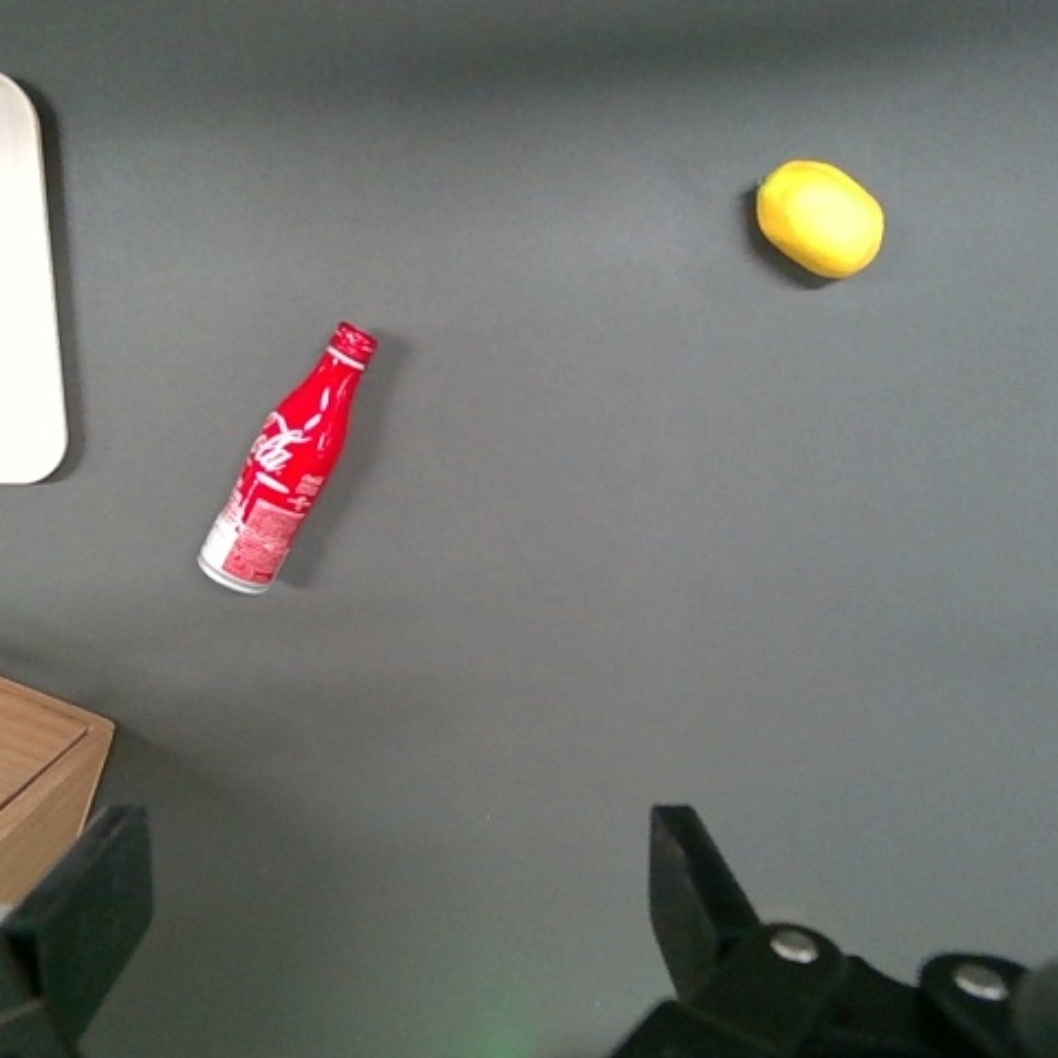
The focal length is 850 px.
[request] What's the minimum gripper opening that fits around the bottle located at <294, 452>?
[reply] 5.2 centimetres
